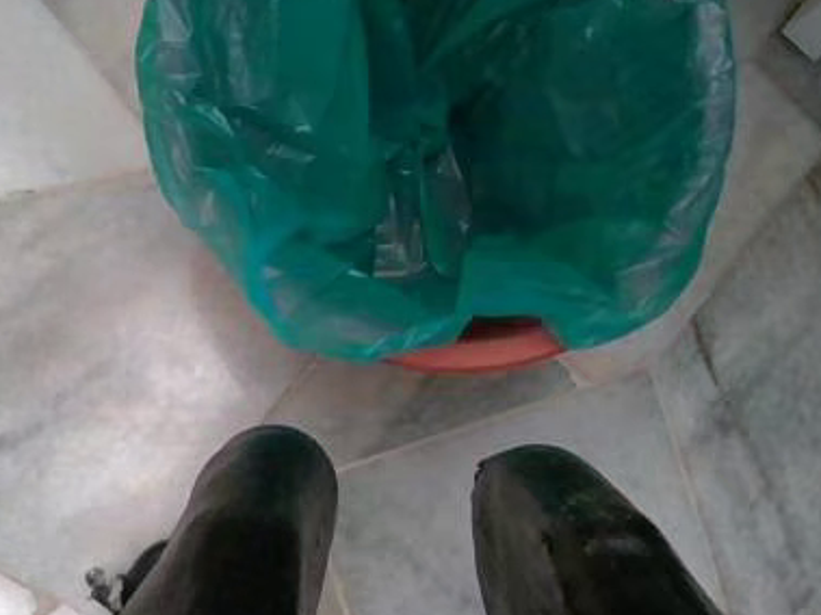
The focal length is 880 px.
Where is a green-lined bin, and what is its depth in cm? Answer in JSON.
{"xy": [434, 124], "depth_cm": 59.8}
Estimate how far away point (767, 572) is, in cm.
69.3
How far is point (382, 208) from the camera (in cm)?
47.3
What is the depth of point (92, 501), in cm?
63.7
